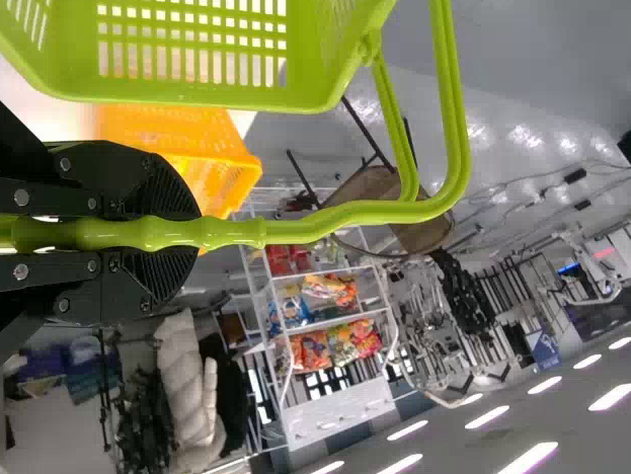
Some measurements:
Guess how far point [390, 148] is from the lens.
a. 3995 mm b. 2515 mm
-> b.
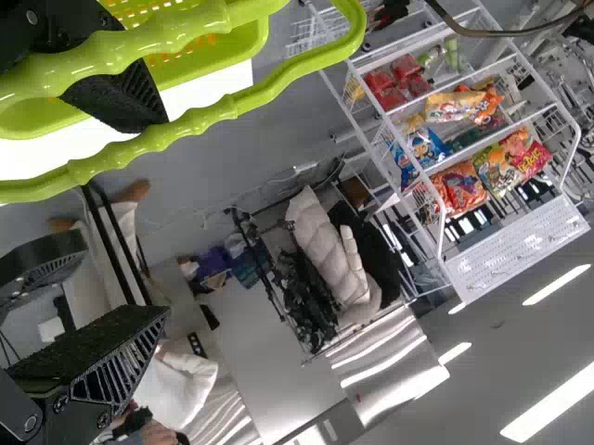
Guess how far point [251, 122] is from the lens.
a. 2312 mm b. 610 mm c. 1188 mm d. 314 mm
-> a.
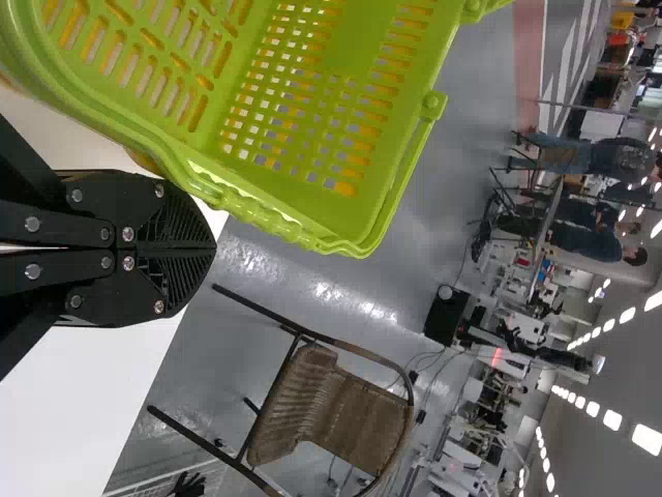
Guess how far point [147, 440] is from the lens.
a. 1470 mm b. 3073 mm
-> a.
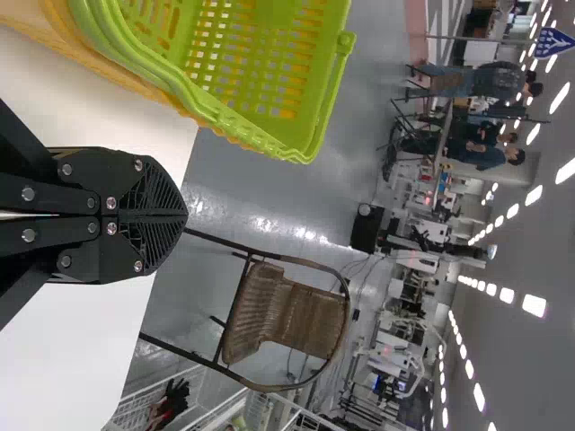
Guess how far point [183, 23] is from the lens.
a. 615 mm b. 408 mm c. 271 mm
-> b.
